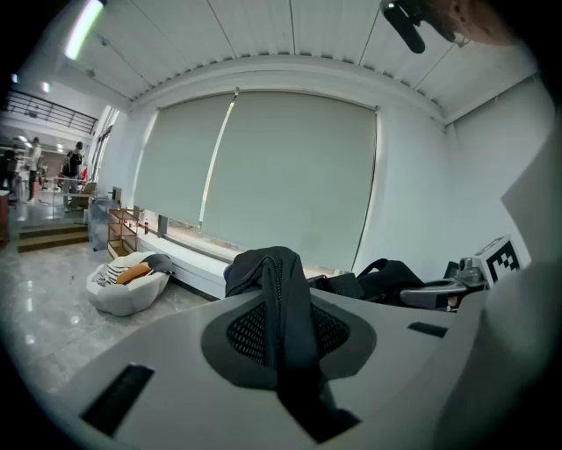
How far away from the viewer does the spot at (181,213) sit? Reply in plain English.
Around 1.43 metres.
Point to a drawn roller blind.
(263,167)
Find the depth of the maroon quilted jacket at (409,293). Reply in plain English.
This image doesn't seem to have a maroon quilted jacket in it.
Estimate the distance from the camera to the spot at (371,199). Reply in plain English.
The depth is 1.20 metres.
